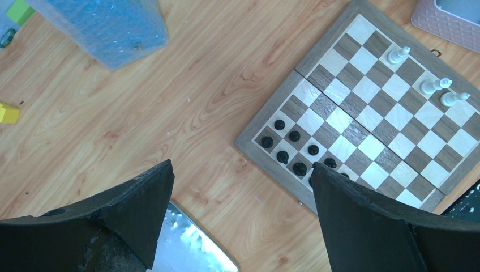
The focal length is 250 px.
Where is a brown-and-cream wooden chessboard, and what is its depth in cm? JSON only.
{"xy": [399, 140], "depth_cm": 35.4}
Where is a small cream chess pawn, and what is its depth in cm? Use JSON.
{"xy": [429, 86], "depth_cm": 33.9}
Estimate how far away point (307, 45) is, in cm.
38.4
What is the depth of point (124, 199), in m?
0.088
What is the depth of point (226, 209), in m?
0.399
